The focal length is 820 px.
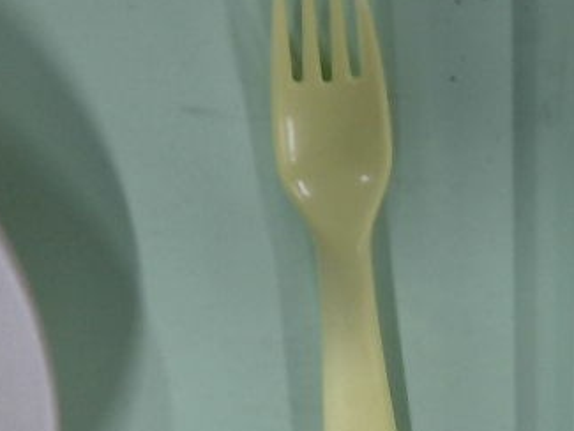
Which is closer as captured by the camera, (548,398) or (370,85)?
(370,85)

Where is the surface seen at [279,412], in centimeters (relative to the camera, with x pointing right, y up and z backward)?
(-0.2, -5.0, -20.8)

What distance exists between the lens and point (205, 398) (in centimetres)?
20.7

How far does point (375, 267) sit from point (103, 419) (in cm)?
7.8

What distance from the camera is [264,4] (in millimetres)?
176

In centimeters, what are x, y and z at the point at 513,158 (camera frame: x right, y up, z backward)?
(5.2, 1.3, -18.5)

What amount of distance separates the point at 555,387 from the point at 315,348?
0.061 m

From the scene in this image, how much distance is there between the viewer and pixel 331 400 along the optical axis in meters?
0.202

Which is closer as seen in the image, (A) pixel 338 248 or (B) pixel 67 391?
(A) pixel 338 248

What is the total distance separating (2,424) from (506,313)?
125 millimetres

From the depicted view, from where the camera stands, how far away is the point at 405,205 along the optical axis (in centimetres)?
18.9

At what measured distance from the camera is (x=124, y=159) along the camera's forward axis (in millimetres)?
188

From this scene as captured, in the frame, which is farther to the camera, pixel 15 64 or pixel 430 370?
pixel 430 370

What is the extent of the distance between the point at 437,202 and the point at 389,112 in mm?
25

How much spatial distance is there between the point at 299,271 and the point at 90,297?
5.0 cm

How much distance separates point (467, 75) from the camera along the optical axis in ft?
0.588

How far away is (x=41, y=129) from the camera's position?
0.186 metres

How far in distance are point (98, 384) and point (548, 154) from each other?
121mm

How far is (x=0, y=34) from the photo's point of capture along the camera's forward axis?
0.180 m

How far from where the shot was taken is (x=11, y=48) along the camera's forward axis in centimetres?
18.1

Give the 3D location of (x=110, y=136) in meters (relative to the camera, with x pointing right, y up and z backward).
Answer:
(-0.039, 0.017, -0.187)
